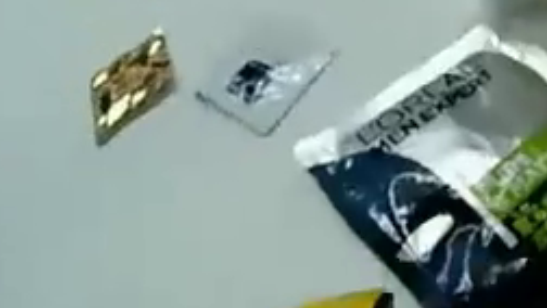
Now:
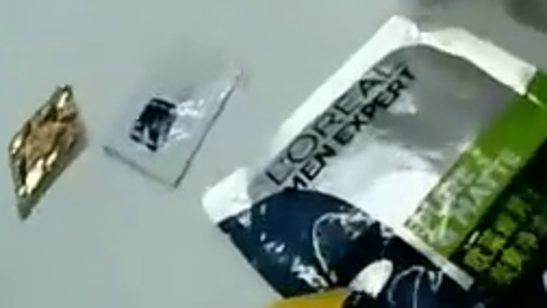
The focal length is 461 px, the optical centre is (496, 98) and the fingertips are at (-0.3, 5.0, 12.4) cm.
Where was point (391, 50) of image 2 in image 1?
[473, 53]
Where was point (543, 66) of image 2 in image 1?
out of view
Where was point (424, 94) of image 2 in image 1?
[497, 92]
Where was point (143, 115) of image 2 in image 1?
[241, 72]
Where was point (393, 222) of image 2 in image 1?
[460, 186]
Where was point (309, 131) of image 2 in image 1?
[397, 107]
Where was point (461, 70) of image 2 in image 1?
[529, 78]
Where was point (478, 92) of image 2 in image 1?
[541, 97]
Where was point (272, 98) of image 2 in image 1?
[363, 75]
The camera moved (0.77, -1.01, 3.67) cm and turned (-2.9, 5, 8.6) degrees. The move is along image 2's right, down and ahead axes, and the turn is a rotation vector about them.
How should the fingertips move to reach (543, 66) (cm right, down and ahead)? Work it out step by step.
In image 1: out of view, so can't triangulate
Estimated depth ≈ 17.6 cm
Right of the camera = (x - centre x) · depth / focal length = (543 - 496) · 17.6 / 461 = 1.8 cm
Down from the camera = (y - centre y) · depth / focal length = (66 - 98) · 17.6 / 461 = -1.2 cm
From the fingertips = (right, down, depth) - fingertips = (1.8, -1.2, 17.6) - (-0.3, 5.0, 12.4) = (2.1, -6.2, 5.2) cm
Between the fingers? no
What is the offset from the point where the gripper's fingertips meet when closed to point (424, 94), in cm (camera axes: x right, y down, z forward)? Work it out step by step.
In image 1: (497, 92)
Lens distortion: small
Corrected for the turn = (497, 92) rotated by (2.9, -5, -8.6) degrees = (454, 72)
Shift in x = 454 - 424 = 30 px
Pixels from centre = 454 - 496 = -42 px
Depth = (focal length · move right - pixels from centre · move ahead) / shift = (461 · 0.77 - (-42) · 3.67) / 30 = (354.97 - (-154.14)) / 30 = 509.11 / 30 = 17.0 cm
Right of the camera = (x - centre x) · depth / focal length = (424 - 496) · 17.0 / 461 = -2.7 cm
Down from the camera = (y - centre y) · depth / focal length = (94 - 98) · 17.0 / 461 = -0.1 cm
From the fingertips = (right, down, depth) - fingertips = (-2.7, -0.1, 17.0) - (-0.3, 5.0, 12.4) = (-2.4, -5.1, 4.6) cm
Between the fingers? no
